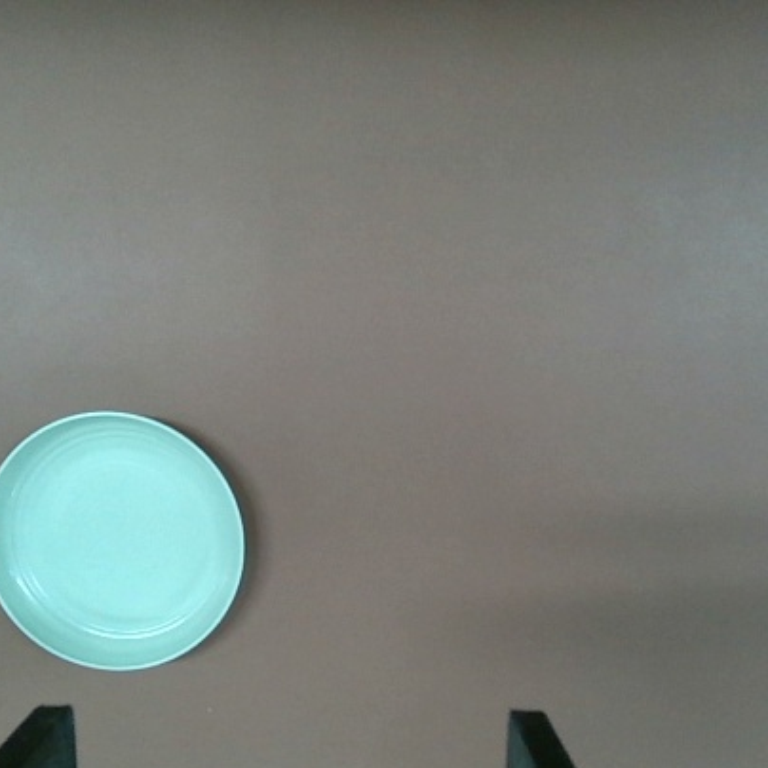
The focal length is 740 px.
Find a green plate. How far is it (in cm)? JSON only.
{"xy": [113, 540], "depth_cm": 57.0}
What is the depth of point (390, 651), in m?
0.581
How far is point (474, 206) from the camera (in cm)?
53.5
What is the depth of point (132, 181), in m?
0.538
